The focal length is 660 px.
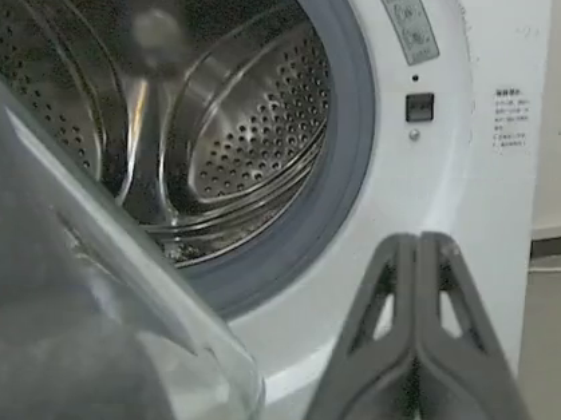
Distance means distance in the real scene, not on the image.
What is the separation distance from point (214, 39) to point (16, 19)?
20.6 cm

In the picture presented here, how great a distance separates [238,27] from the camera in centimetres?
82.8

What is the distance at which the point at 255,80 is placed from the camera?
0.855 m

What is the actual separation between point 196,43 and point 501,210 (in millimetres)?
468

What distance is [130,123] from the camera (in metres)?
0.854

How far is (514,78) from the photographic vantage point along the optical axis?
46.2 cm

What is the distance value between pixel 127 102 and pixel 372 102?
438mm

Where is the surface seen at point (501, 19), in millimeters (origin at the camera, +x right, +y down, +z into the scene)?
(154, -136, 444)

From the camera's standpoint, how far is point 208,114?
863 millimetres

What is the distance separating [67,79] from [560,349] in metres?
0.764

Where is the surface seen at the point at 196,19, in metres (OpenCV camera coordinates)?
(-0.096, -0.225, 0.818)

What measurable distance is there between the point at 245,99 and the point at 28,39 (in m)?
0.241

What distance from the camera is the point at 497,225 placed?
1.672ft

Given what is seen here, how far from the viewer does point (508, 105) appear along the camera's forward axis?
0.469m

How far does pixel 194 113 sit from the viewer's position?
861mm

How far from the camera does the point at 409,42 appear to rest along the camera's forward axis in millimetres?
463

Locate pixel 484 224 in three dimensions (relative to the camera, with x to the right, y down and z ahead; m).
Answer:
(0.161, 0.012, 0.507)

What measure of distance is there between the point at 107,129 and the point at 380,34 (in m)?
0.475
